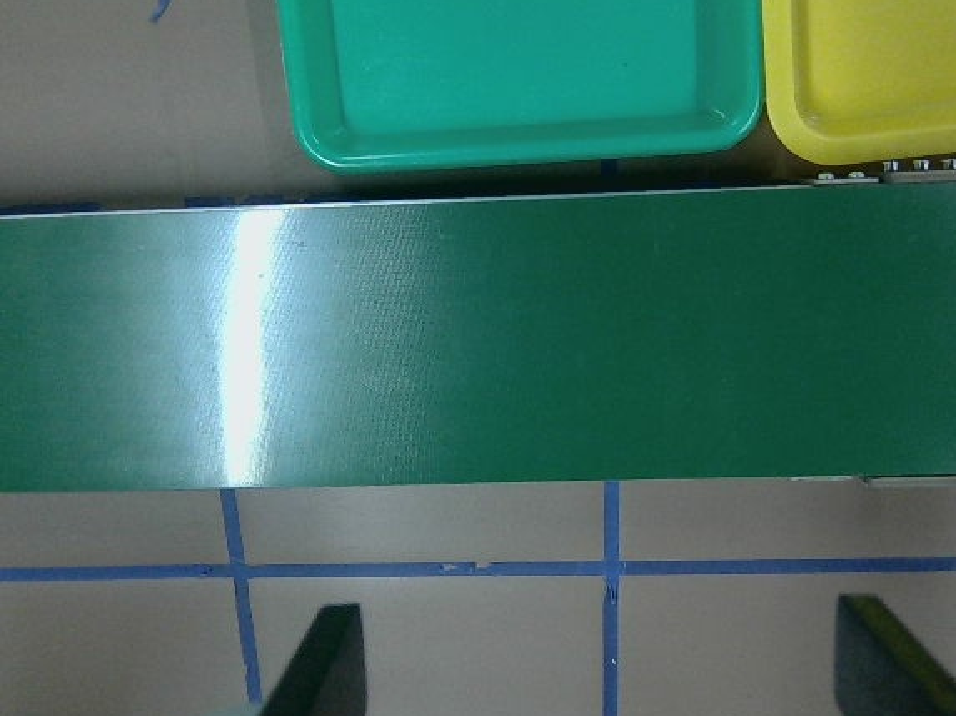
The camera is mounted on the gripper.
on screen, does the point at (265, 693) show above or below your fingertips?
below
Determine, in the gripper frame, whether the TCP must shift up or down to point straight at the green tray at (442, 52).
up
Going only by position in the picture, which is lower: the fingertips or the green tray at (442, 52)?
the fingertips
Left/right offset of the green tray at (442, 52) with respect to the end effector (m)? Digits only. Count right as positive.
-0.065
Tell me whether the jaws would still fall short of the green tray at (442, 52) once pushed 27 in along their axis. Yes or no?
no
